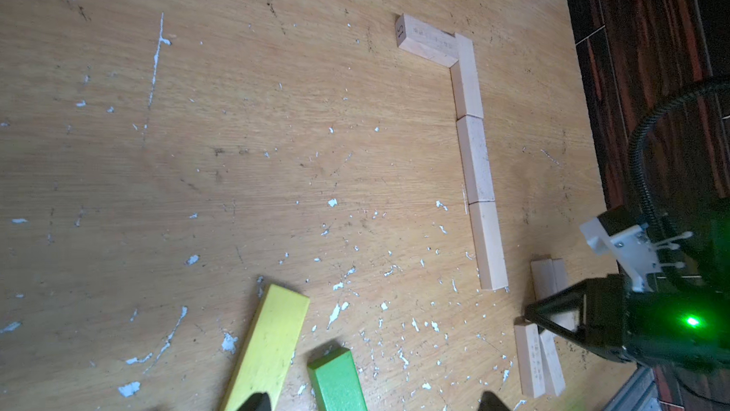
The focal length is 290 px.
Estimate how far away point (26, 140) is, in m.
0.141
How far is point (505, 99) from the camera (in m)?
0.387
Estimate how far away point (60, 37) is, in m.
0.152
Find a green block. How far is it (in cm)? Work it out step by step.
Pixel: (339, 402)
Endpoints: (317, 406), (363, 393)
Size in pixels = sqrt((363 - 317)**2 + (406 - 393)**2) = 48 px
Real size ~ 3.3 cm
Depth = focal length * real size / size in pixels = 290 * 3.3 / 48 = 19.9 cm
